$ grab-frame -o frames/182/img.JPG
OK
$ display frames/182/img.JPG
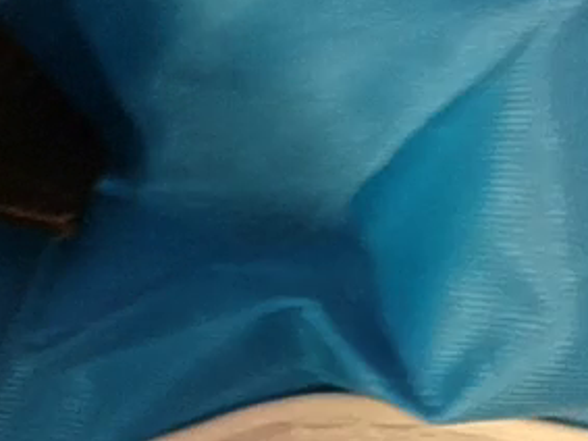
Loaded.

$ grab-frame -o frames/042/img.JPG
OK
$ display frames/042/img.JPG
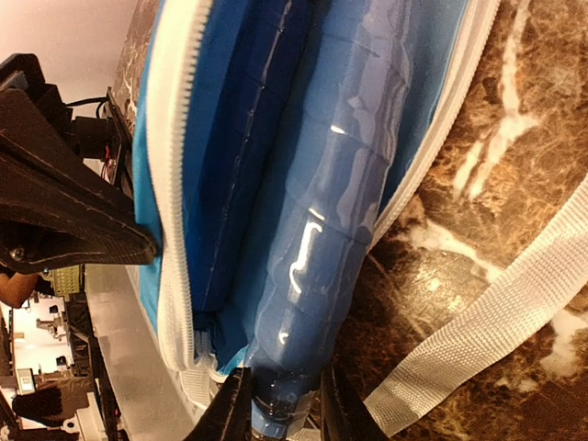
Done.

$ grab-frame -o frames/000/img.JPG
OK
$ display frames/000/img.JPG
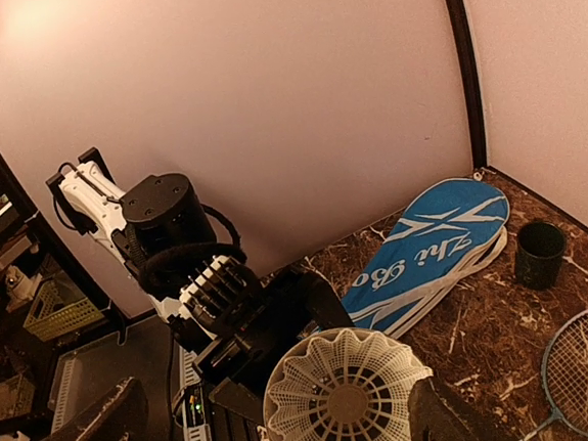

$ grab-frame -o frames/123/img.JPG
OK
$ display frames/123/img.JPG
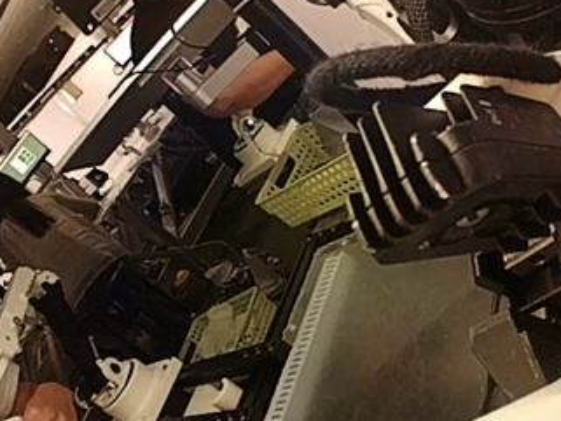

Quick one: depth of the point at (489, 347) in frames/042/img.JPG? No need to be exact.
7 cm.

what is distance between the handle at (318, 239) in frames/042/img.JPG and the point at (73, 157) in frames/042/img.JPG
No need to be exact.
8 cm.

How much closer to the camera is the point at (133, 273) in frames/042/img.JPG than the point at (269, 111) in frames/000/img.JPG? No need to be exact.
34 cm.

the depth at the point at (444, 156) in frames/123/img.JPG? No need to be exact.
10 cm.

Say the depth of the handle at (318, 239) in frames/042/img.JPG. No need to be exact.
8 cm.

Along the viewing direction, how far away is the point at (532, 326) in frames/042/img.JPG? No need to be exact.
6 cm.

